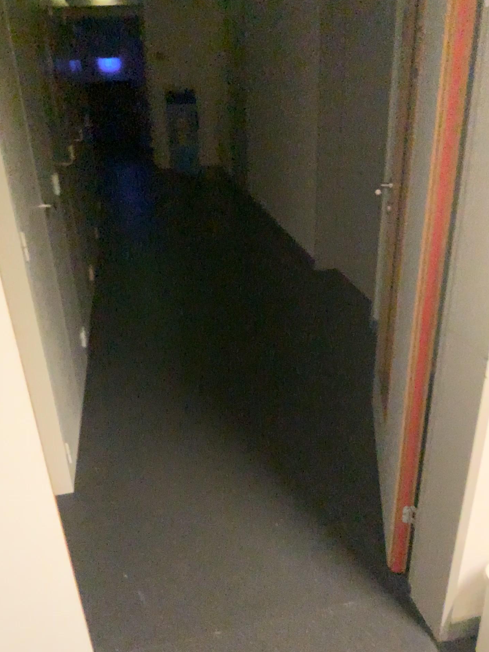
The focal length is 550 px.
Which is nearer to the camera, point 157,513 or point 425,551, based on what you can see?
point 425,551

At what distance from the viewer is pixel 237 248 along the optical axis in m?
4.65

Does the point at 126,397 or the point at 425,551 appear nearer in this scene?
the point at 425,551

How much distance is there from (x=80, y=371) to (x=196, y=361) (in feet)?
1.98

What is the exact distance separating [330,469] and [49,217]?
1.57 m

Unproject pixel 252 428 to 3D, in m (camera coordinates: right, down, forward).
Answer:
(0.04, 0.45, 2.41)

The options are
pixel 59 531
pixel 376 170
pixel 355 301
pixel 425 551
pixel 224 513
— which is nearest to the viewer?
pixel 59 531

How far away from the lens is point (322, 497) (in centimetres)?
201

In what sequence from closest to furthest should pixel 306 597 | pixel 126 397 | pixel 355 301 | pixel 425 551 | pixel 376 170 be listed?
pixel 425 551 < pixel 306 597 < pixel 126 397 < pixel 376 170 < pixel 355 301

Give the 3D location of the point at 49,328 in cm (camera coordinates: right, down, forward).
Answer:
(-74, 1, 208)

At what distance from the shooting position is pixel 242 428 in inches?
95.1

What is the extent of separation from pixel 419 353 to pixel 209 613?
0.96 m

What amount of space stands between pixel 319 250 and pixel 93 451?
2535 mm

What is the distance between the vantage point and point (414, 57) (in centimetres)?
135

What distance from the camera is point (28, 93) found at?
2.28 m

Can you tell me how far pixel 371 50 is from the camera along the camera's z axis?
120 inches

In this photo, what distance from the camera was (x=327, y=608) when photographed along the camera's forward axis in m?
1.61

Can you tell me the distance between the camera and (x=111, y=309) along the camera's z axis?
3.60 m

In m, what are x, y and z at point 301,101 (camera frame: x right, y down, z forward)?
(0.42, -1.64, 4.01)

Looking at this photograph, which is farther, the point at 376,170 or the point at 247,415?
the point at 376,170

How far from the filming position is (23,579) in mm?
1304

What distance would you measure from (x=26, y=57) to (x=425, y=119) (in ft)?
5.89

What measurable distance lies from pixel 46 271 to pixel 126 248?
102 inches
